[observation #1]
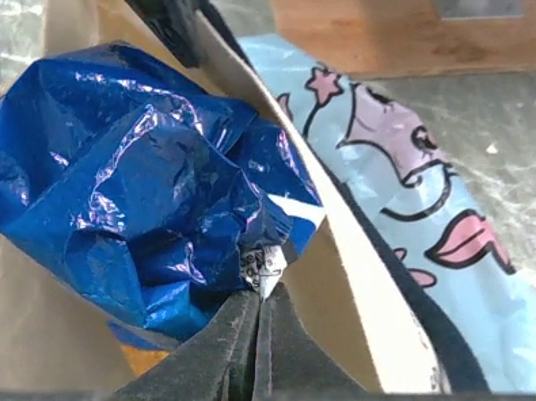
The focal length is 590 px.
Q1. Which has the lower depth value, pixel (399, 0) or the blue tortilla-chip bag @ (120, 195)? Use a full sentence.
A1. Of pixel (399, 0) and the blue tortilla-chip bag @ (120, 195), the camera is closer to the blue tortilla-chip bag @ (120, 195).

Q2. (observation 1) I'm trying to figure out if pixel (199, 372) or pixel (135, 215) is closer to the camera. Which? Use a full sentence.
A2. Between pixel (135, 215) and pixel (199, 372), the nearer to the camera turns out to be pixel (199, 372).

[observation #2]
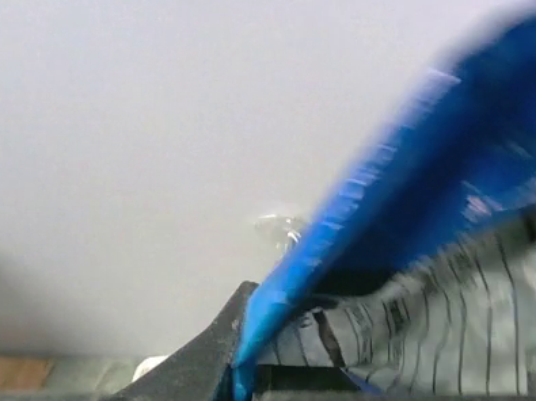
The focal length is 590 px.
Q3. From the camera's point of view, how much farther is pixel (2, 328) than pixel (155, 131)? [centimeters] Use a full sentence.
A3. Depth-wise, pixel (2, 328) exceeds pixel (155, 131) by 34.8 cm.

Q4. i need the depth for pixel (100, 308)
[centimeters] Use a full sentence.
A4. Pixel (100, 308) appears at a camera distance of 78.8 cm.

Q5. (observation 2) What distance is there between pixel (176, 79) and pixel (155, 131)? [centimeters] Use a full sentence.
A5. Pixel (176, 79) and pixel (155, 131) are 6.5 cm apart.

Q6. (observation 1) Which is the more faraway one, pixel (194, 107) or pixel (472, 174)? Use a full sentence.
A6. Between pixel (194, 107) and pixel (472, 174), the more distant from the lens is pixel (472, 174).

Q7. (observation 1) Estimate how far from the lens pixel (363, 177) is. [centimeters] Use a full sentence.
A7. Seen from the camera, pixel (363, 177) lies at a depth of 44.1 cm.

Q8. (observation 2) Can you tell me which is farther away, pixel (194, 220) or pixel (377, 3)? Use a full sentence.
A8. Comparing pixel (377, 3) and pixel (194, 220), the more distant object is pixel (194, 220).

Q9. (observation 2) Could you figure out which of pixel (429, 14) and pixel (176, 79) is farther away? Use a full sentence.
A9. Measured from the camera, the farther of pixel (429, 14) and pixel (176, 79) is pixel (176, 79).

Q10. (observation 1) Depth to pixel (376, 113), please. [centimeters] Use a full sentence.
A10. Measured from the camera, pixel (376, 113) is 44.3 cm away.

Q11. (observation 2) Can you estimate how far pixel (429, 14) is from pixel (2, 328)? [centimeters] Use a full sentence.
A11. The straight-line distance between pixel (2, 328) and pixel (429, 14) is 77.2 cm.

